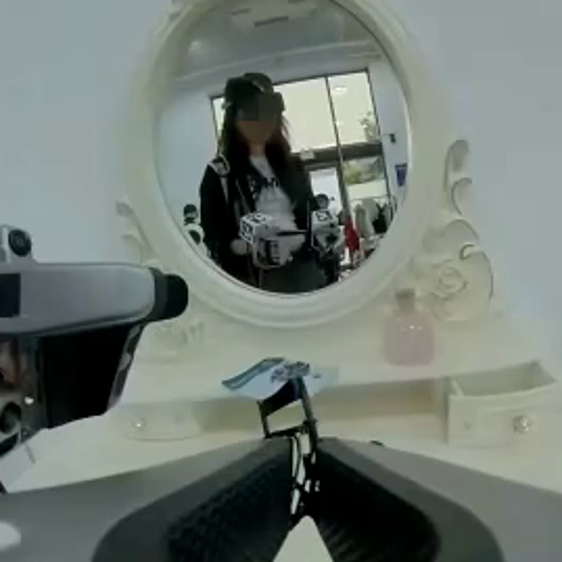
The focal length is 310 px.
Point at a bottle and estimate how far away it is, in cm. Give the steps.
Position in the image: (410, 335)
Edge pixels: (409, 289), (409, 364)
Apparent size = 364 − 289 = 75 px
Real size ≈ 10.8 cm
Depth = focal length × real size / apparent size = 310 × 10.8 / 75 = 44.6 cm
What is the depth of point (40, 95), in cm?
53.6
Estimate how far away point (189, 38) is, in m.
0.472
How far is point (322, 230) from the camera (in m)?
0.540
